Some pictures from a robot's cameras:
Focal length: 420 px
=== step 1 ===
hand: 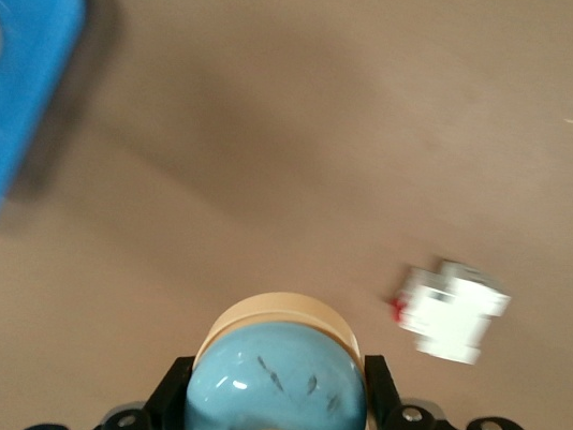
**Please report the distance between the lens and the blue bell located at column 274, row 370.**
4.7 inches

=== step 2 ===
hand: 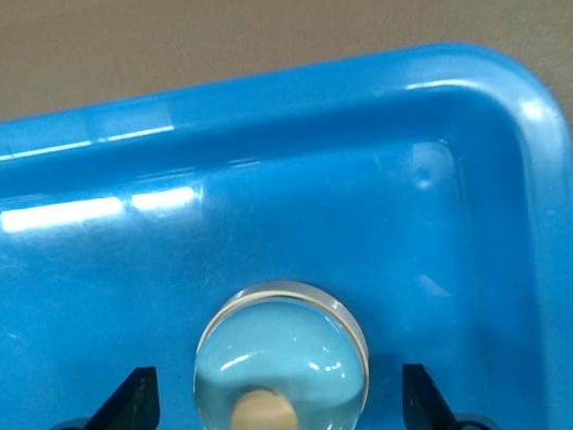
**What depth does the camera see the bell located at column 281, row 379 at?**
4.9 inches

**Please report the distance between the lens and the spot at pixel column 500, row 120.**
4.6 inches

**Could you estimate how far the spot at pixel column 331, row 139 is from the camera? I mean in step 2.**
5.6 inches

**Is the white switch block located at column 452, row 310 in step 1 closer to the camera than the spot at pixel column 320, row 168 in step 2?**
no

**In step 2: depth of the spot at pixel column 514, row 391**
5.3 inches

